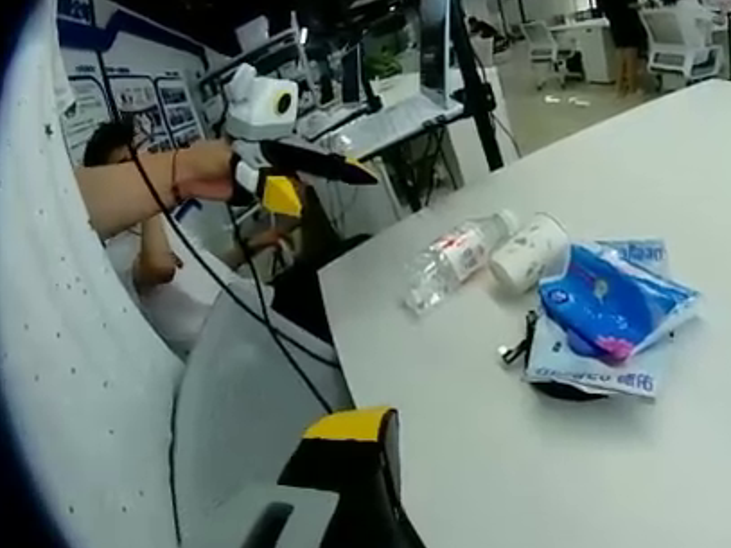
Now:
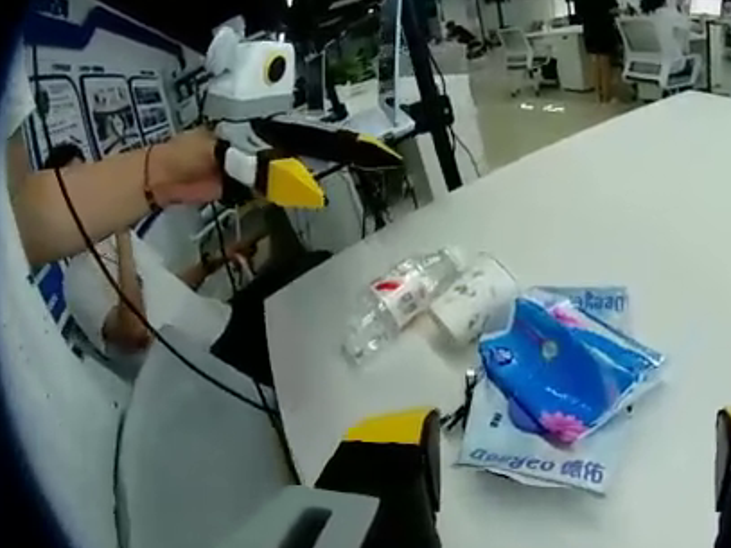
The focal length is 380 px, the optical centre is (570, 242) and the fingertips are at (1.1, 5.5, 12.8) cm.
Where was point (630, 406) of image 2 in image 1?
[671, 332]
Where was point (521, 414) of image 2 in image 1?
[579, 340]
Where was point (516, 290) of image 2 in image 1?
[568, 242]
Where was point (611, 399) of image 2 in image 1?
[656, 325]
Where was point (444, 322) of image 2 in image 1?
[506, 270]
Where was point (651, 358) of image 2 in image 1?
[688, 294]
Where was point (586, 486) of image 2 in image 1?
[639, 392]
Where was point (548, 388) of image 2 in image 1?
[601, 318]
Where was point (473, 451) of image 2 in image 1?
[539, 369]
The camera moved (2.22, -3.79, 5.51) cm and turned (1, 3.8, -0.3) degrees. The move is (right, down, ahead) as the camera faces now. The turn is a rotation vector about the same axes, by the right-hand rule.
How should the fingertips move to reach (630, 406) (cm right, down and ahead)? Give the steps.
Match in image 1: (671, 332)
Lens distortion: too large to triangulate
Estimated depth ≈ 26.2 cm
Right of the camera ≈ 4.5 cm
Down from the camera ≈ 12.2 cm
From the fingertips = (right, down, depth) - fingertips = (4.5, 12.2, 26.2) - (1.1, 5.5, 12.8) = (3.4, 6.7, 13.4) cm
Between the fingers? no
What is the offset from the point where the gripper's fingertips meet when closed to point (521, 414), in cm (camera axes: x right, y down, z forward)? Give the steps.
Match in image 1: (579, 340)
Lens distortion: too large to triangulate
Estimated depth ≈ 26.0 cm
Right of the camera ≈ -3.6 cm
Down from the camera ≈ 12.8 cm
From the fingertips = (right, down, depth) - fingertips = (-3.6, 12.8, 26.0) - (1.1, 5.5, 12.8) = (-4.7, 7.3, 13.2) cm
Between the fingers? no
